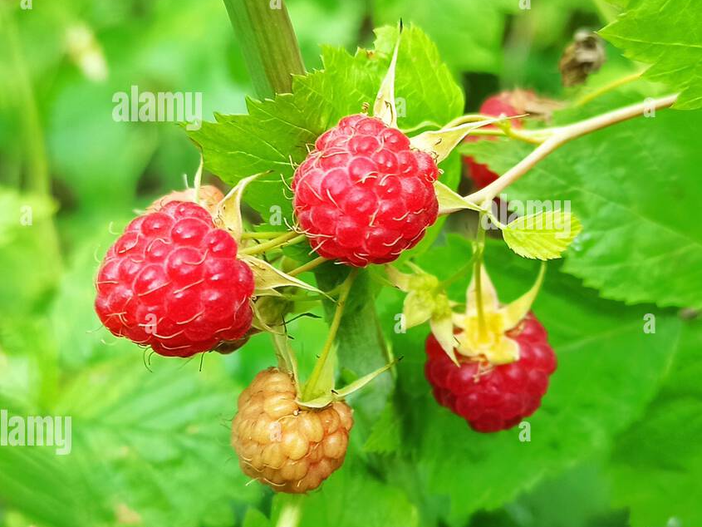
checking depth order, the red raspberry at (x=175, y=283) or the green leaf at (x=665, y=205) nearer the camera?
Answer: the red raspberry
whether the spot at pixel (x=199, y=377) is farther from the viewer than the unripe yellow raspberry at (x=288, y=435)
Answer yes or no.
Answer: yes
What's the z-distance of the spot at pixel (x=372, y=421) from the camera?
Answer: 18.6 centimeters
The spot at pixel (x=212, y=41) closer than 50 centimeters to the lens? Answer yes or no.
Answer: yes
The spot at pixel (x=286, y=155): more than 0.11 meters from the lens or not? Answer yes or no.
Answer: yes
